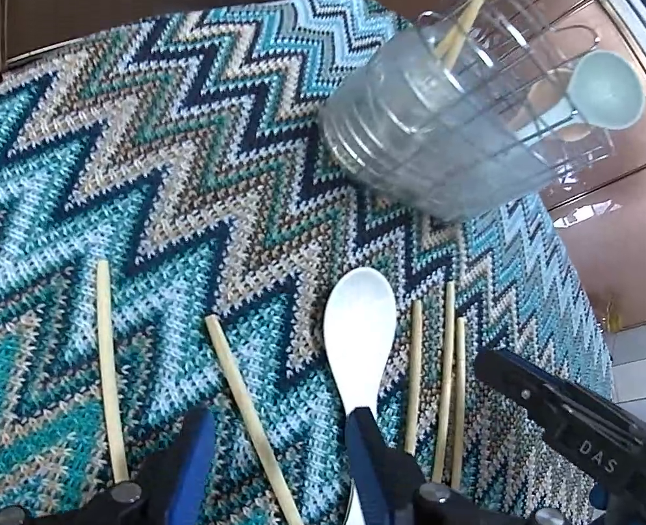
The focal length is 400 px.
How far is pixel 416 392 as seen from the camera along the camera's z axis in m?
0.206

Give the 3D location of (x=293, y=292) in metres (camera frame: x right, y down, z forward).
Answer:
(-0.014, 0.014, 0.187)

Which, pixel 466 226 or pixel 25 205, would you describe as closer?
pixel 25 205

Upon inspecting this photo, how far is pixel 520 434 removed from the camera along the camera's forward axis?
262 millimetres

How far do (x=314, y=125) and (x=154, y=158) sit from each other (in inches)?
4.13

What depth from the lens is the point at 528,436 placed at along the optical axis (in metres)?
0.269

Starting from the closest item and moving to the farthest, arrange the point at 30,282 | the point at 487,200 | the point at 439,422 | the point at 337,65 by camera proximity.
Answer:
the point at 30,282
the point at 439,422
the point at 487,200
the point at 337,65

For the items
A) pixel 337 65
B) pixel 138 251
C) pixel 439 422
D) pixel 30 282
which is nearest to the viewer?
pixel 30 282

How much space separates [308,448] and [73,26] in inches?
11.22

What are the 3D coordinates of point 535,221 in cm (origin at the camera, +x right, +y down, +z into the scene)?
(23.4, -5.0, 39.5)

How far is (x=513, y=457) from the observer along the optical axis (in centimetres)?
25.0

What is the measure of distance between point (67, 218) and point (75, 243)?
12 mm

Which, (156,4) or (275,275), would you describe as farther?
(156,4)

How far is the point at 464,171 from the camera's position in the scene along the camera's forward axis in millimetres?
219

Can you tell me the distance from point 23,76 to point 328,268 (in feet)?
0.609

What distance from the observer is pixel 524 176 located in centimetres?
22.1

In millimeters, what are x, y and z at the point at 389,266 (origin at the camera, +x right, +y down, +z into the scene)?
(39, 2, 231)

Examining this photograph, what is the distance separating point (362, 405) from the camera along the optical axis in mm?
180

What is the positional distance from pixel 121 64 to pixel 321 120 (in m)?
0.121

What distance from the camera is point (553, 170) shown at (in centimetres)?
21.5

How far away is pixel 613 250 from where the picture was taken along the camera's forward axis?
96.5cm

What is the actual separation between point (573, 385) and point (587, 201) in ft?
3.511

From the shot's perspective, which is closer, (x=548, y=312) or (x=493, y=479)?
(x=493, y=479)
